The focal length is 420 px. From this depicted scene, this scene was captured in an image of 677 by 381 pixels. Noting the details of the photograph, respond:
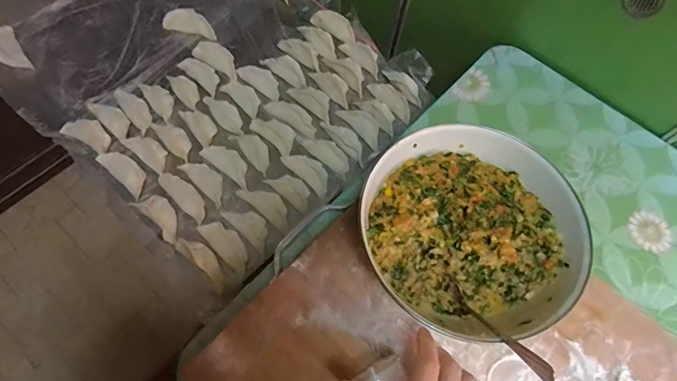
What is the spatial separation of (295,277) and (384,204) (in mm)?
115

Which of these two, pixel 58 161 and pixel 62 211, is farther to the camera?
pixel 58 161

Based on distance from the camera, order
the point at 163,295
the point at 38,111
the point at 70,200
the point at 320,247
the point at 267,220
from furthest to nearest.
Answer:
the point at 70,200
the point at 163,295
the point at 38,111
the point at 267,220
the point at 320,247

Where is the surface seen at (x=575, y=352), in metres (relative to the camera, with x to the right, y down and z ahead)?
(0.230, 0.157, 0.406)

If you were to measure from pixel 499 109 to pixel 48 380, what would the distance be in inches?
38.76

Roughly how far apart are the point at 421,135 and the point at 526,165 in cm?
11.1

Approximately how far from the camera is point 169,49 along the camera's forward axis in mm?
594

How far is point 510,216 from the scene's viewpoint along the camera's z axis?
0.39m

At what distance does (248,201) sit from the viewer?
1.631 feet

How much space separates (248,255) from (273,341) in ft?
0.42

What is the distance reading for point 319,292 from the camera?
1.332 ft

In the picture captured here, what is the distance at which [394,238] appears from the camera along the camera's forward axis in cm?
38.4

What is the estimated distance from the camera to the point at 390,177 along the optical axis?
0.42 m

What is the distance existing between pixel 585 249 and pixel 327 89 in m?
0.36

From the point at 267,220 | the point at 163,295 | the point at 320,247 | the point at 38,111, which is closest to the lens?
the point at 320,247

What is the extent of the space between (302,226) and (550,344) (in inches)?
10.90

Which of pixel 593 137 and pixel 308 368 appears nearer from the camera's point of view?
pixel 308 368

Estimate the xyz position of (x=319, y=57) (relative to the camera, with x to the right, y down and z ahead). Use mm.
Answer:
(-28, -190, 593)

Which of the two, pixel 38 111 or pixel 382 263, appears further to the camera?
pixel 38 111

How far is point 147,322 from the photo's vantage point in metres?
0.85

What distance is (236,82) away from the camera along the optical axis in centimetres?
54.9

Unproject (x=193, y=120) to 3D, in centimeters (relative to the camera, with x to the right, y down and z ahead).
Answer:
(-18.5, -9.0, 53.3)

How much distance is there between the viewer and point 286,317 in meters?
0.39
